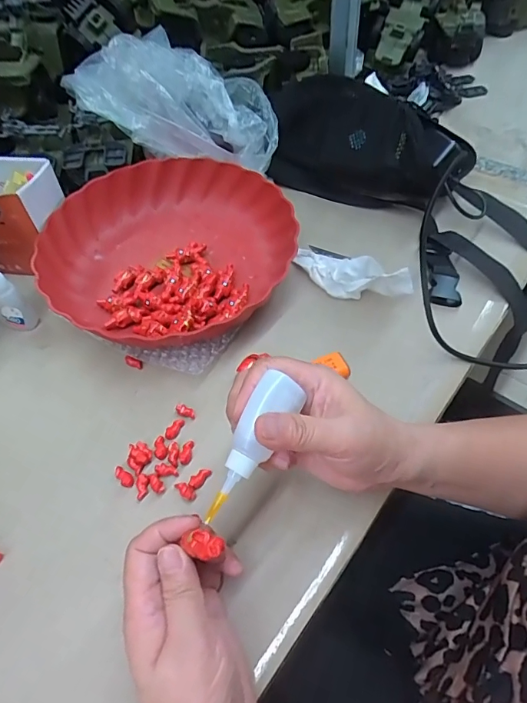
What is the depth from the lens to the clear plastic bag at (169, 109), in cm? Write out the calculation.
Edges: (86, 58), (269, 164)
True size across the view ≈ 23.0 cm
Size in pixels = √((269 − 86)² + (164 − 58)²) = 211 px
Focal length ≈ 440 px
Distance from the camera = focal length × true size / size in pixels = 440 × 23.0 / 211 = 48.0 cm
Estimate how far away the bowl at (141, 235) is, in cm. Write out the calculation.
Edges: (34, 252), (297, 252)
True size across the view ≈ 26.6 cm
Size in pixels = 297 − 34 = 263 px
Distance from the camera = focal length × true size / size in pixels = 440 × 26.6 / 263 = 44.5 cm
